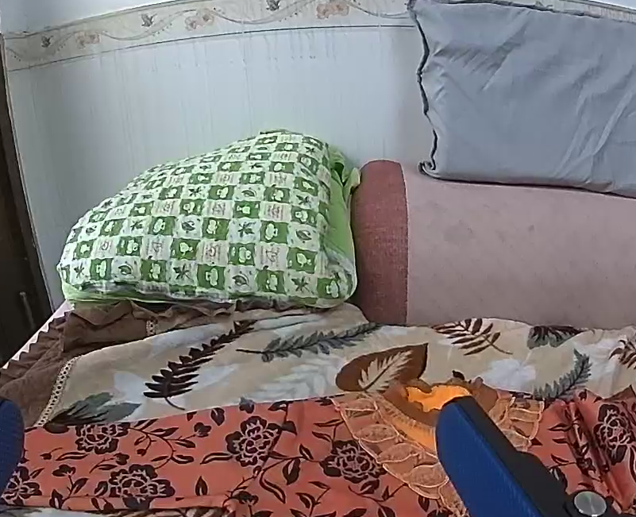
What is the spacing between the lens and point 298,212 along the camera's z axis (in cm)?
79.2

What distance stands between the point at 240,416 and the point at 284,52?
2.510ft

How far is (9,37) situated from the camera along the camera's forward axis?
1007 mm

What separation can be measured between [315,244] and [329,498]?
40.2 cm

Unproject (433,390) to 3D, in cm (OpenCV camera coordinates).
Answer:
(16.2, 17.6, 63.3)

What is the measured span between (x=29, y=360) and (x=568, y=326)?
3.047ft

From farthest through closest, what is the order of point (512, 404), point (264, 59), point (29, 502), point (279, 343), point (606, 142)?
point (264, 59) > point (606, 142) > point (279, 343) > point (512, 404) > point (29, 502)

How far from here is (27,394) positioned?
567mm

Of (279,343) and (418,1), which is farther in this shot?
(418,1)

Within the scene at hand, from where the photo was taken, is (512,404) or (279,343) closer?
(512,404)

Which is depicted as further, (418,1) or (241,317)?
(418,1)

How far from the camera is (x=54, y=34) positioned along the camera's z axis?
1.00 meters

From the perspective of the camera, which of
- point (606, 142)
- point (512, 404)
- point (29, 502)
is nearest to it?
point (29, 502)

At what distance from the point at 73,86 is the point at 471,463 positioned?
1253 mm

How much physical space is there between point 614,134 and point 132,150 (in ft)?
3.61

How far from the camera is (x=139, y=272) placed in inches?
29.82

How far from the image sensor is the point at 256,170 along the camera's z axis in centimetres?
85.6

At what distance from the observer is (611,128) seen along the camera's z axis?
833 millimetres

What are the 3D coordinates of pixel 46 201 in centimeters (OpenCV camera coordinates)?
(-73.6, -16.0, 117.5)

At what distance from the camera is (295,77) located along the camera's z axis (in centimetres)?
101.0

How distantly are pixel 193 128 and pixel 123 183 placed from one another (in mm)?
247

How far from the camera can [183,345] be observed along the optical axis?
0.70 meters

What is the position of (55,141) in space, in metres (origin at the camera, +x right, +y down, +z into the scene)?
(-0.682, -0.315, 1.125)
